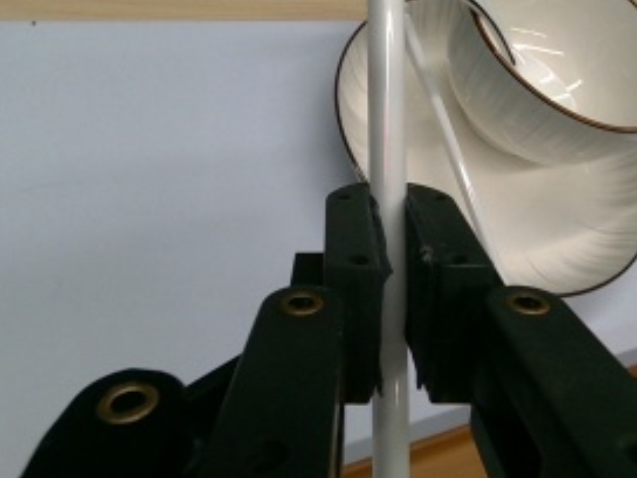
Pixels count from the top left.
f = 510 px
[INFO] pixel x=153, y=188 depth (from camera): 217 millimeters
[INFO] estimated depth of pixel x=523, y=179: 268 millimeters
[INFO] the chopstick at x=387, y=87 or pixel x=312, y=354 in front: pixel x=312, y=354
[INFO] pixel x=204, y=132 observed depth: 237 millimeters
[INFO] depth of pixel x=240, y=427: 53 millimeters
[INFO] lens-to-pixel x=31, y=101 distance: 220 millimeters
